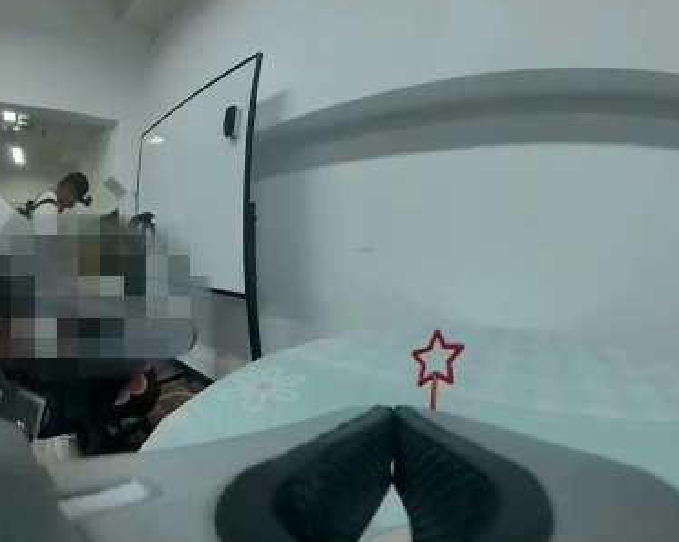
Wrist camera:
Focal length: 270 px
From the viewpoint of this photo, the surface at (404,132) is 0.887 metres away.
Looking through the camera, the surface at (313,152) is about 1.131 metres away.
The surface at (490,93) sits 0.665 metres from the camera.
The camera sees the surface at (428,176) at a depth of 0.852 metres.
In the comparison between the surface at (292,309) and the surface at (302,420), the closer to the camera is the surface at (302,420).
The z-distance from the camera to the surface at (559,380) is 0.403 metres.
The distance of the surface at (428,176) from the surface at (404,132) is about 0.189 metres.
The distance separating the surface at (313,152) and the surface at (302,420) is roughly 1.032 metres.
